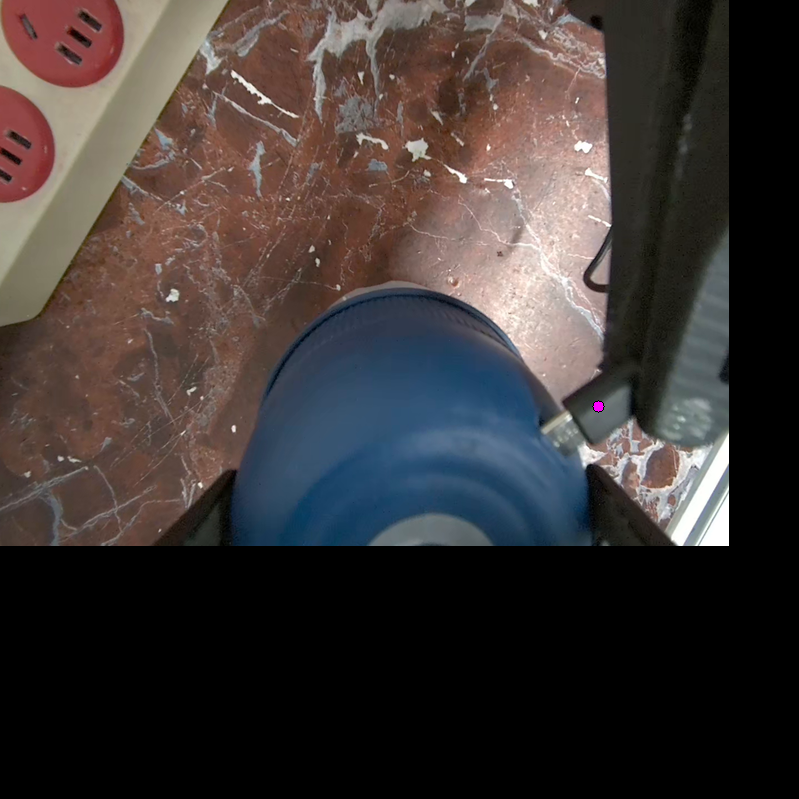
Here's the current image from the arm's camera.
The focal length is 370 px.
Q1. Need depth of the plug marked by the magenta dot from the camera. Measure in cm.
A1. Around 7.3 centimetres.

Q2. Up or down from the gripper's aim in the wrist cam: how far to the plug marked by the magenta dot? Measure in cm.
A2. Nudge it 3.4 centimetres up.

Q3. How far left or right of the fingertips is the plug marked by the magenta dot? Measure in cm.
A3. Close to 3.7 centimetres right.

